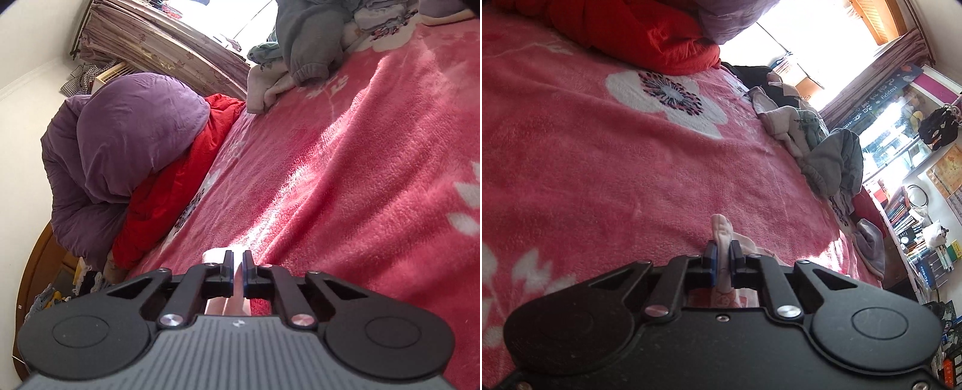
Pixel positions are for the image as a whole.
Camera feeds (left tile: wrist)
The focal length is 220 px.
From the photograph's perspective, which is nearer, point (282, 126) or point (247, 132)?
point (282, 126)

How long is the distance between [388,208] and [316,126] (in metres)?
0.148

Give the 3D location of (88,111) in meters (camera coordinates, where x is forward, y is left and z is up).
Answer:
(0.512, 0.434, 0.266)

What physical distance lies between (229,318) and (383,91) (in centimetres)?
21.3

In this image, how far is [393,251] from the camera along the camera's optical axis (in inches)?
3.51

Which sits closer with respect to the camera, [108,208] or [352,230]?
[352,230]

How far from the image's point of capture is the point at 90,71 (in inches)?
61.40

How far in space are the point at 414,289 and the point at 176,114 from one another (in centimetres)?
66.1

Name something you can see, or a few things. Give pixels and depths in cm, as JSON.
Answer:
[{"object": "red quilt", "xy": [174, 192], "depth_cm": 57.7}]

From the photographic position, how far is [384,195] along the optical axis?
111 mm

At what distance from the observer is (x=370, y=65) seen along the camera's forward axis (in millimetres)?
202

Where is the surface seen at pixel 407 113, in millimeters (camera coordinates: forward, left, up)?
(119, -126, 66)

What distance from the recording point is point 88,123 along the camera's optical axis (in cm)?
51.5

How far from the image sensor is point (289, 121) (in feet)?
1.004

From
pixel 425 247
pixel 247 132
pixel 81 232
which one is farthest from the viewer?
pixel 81 232

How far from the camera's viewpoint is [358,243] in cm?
11.1

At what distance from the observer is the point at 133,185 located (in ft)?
1.911

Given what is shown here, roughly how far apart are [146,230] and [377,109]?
1.940 feet
